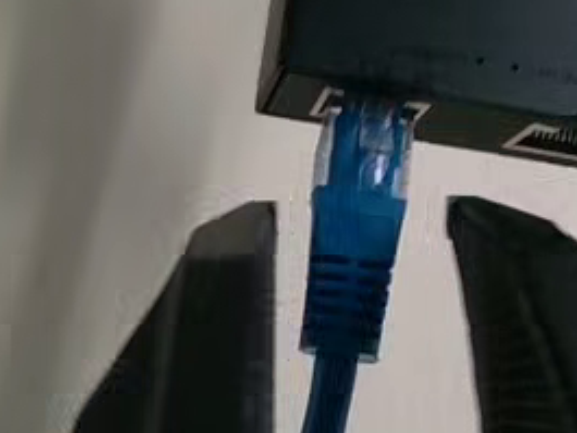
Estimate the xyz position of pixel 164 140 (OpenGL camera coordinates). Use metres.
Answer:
(-0.028, 0.018, -0.196)

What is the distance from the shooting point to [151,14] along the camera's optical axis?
0.656 feet

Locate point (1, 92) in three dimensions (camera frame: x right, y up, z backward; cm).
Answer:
(-5.3, 2.3, -15.7)

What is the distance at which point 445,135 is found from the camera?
4.53 inches

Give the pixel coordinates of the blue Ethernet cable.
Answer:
(353, 216)

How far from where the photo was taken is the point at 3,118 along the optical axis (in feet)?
0.514

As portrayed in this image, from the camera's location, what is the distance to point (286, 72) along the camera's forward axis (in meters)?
0.102

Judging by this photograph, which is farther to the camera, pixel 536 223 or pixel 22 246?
pixel 22 246

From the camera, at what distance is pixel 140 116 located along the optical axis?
0.191 meters

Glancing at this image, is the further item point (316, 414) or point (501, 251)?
point (316, 414)

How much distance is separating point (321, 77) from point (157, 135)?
0.323 feet

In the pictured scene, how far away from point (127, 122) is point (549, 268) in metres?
0.126

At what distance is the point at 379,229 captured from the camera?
10.4 centimetres

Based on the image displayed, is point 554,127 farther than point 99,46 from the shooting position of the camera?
No

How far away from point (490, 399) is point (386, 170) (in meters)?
0.034

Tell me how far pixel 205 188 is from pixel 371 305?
0.353ft

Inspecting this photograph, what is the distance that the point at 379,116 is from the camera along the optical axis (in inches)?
4.23

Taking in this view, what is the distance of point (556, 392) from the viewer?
0.067m
